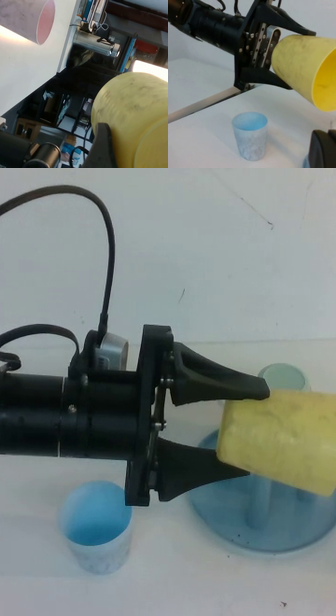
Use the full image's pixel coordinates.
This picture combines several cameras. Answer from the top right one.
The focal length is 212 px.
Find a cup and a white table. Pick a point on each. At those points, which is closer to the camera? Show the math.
Cup: pixel (305, 66), depth ≈ 20.3 cm
White table: pixel (201, 137), depth ≈ 55.0 cm
Compare the depths: 20.3 < 55.0
Closer: cup
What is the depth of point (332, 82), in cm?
23.6
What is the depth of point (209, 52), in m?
1.047
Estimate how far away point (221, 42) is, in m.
0.313
